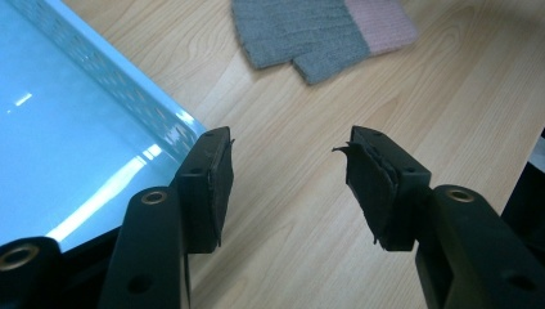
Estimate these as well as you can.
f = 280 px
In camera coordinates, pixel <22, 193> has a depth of 18.0 centimeters.
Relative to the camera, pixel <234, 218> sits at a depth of 19.5 centimeters.
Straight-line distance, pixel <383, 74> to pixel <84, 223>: 26.2 centimeters.
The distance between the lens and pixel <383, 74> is 25.1 centimeters.
